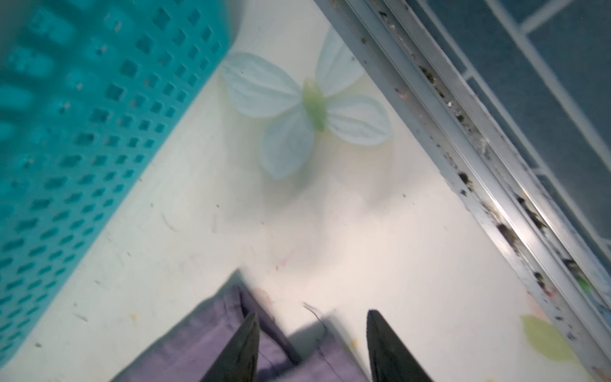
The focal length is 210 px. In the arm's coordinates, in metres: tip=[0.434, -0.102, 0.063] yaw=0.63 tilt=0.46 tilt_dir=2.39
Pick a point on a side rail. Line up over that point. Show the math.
Side rail: pixel (462, 149)
Where the gripper would land: (315, 274)
Error right in the image ≈ 0.113 m
Error up in the image ≈ 0.085 m
Image right, in the arm's axes = (cos(yaw), sin(yaw)) = (cos(0.63), sin(0.63)) = (0.808, 0.589)
Image up, in the arm's axes = (-sin(yaw), cos(yaw)) = (-0.589, 0.808)
Move = error right × image right + error up × image up = 0.113 × (0.808, 0.589) + 0.085 × (-0.589, 0.808) = (0.041, 0.135) m
Target = tip + move = (0.434, -0.102) + (0.041, 0.135) = (0.475, 0.033) m
Distance to move = √(0.041² + 0.135²) = 0.141 m
Lined up already (within 0.02 m)? 0.141 ≥ 0.02, so no
